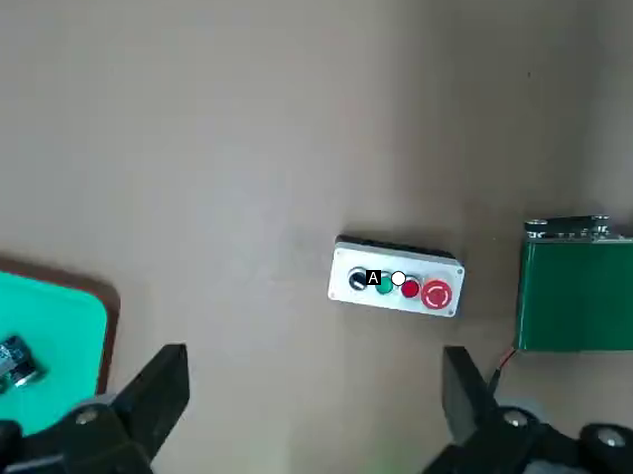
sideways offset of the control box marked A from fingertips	right 74 mm
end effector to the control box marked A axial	394 mm
